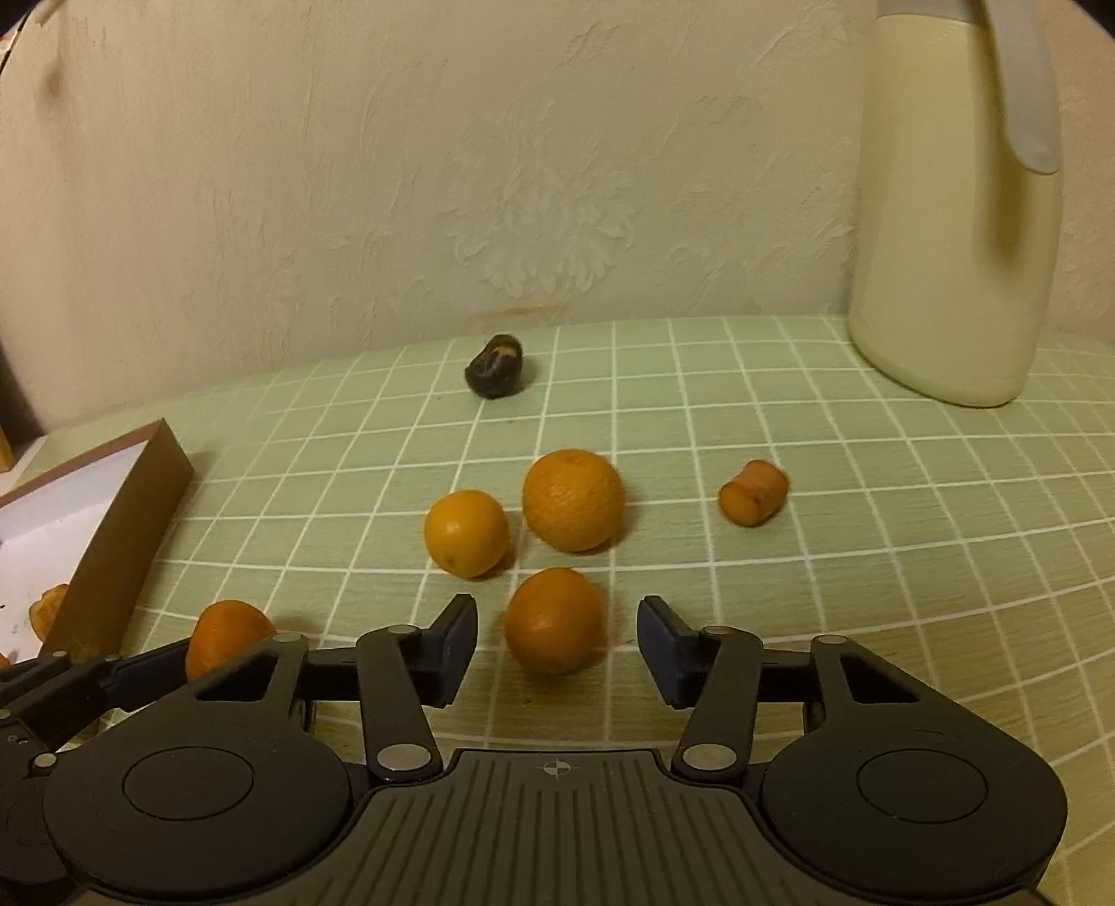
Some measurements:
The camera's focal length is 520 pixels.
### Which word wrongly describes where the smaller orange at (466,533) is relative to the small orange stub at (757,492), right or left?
right

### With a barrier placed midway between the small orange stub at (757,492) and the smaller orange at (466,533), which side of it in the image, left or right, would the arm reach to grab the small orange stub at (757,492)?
right

